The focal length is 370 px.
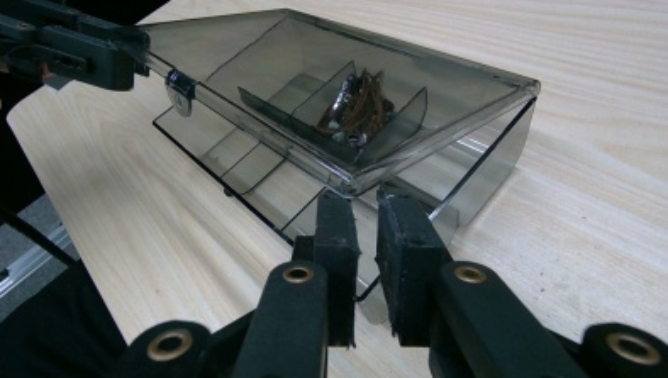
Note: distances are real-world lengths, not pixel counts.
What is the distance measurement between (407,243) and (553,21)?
0.27m

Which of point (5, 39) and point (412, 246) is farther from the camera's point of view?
point (5, 39)

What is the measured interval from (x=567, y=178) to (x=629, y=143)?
39mm

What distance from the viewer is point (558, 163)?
19.3 cm

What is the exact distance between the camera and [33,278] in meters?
1.14

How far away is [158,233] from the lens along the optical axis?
0.24 meters

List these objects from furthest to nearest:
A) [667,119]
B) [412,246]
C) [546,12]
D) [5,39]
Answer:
[546,12] → [667,119] → [5,39] → [412,246]

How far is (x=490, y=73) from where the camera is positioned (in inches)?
7.04

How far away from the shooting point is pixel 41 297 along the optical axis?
0.32m

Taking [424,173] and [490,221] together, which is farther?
[424,173]

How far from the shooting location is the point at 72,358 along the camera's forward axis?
0.28m

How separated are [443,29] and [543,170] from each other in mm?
149

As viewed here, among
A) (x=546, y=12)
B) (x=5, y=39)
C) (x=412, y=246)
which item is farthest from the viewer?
(x=546, y=12)

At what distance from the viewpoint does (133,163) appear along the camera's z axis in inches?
11.28

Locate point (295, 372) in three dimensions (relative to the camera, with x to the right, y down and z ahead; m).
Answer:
(-0.005, 0.024, 0.048)

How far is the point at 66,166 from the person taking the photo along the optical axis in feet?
1.01

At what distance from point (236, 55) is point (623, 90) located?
0.724 feet

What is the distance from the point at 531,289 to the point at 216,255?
164 millimetres

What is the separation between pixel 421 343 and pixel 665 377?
4.0 centimetres

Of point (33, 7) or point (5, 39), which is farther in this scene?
point (33, 7)

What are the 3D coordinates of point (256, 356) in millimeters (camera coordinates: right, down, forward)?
(-11, 23, 51)

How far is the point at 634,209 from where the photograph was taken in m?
0.17

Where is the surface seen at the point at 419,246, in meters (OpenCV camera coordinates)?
(0.017, 0.012, 0.074)
